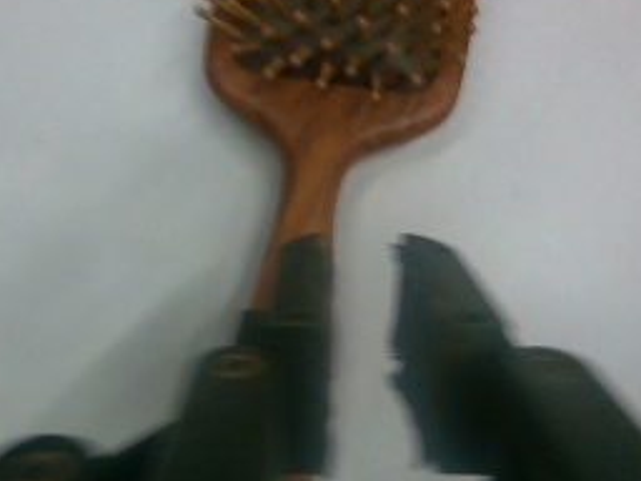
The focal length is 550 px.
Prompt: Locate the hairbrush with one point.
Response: <331, 91>

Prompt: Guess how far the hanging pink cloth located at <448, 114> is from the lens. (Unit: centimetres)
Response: not in the image

